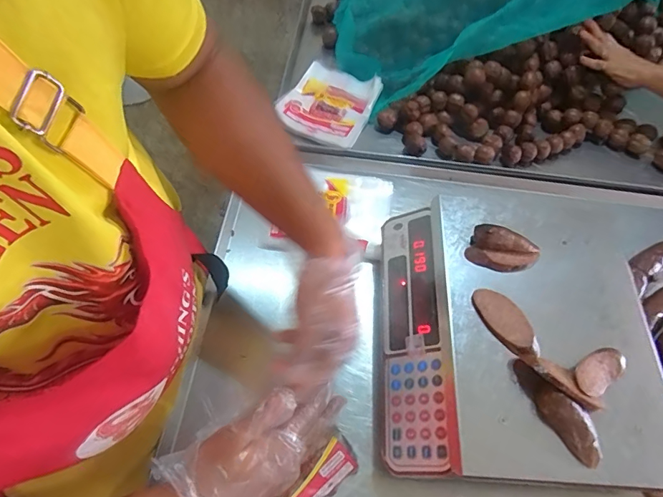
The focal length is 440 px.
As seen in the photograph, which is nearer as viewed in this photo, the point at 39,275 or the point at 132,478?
the point at 39,275

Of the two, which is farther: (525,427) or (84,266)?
(525,427)

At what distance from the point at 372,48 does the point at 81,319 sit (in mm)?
767

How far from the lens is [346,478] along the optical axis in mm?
534

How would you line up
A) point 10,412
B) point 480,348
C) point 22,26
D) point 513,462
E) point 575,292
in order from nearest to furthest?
1. point 22,26
2. point 10,412
3. point 513,462
4. point 480,348
5. point 575,292

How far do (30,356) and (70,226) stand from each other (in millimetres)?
101

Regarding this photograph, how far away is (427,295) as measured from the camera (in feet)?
1.900

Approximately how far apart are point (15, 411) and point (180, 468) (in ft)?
0.686

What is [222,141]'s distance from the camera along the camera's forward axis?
0.450 meters

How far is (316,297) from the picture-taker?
459 millimetres

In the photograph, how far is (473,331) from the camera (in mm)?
518

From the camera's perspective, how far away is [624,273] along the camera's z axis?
567 millimetres

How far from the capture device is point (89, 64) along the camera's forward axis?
0.834 ft

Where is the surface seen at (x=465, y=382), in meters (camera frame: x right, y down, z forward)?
(0.148, 0.149, 0.489)

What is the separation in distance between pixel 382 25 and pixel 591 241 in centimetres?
57.6

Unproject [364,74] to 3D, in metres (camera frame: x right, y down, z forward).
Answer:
(0.065, -0.345, 0.872)

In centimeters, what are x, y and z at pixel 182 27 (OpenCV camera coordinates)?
(-11.9, -17.7, 35.2)

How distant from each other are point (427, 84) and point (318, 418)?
643mm

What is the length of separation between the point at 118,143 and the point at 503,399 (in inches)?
17.68

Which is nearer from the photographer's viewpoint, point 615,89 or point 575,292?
point 575,292

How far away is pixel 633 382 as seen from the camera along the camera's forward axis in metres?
0.516

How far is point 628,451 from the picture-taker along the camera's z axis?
0.476 metres

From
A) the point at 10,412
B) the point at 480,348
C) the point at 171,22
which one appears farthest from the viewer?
the point at 480,348
